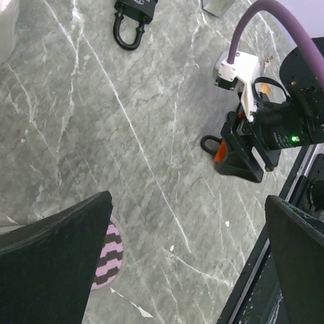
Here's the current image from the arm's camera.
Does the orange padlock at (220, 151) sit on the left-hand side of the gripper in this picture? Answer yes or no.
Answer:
no
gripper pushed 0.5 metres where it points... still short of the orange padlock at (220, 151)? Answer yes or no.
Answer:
no
